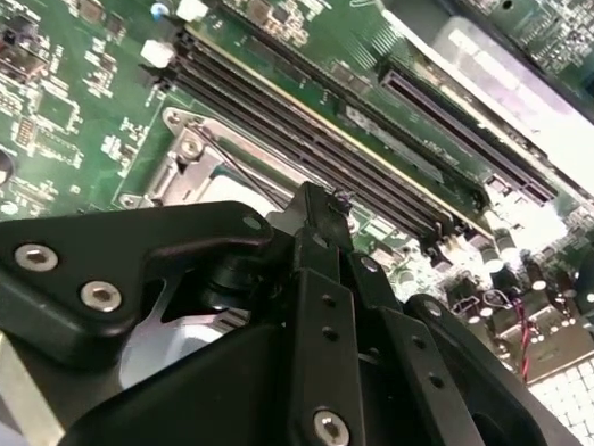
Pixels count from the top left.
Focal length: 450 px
Between pixel (31, 345) and pixel (389, 104), the greater distance from the camera belongs to pixel (389, 104).
Looking through the camera, pixel (438, 146) is about 0.189 m away.
The z-distance from the camera to pixel (212, 232) is 0.099 m.
The actual distance between pixel (282, 221) and pixel (438, 146) is close to 0.090 m.
In the depth comparison of pixel (255, 300) and pixel (282, 221), the closer one is pixel (255, 300).
Looking through the camera, pixel (46, 313) is about 0.065 m away.
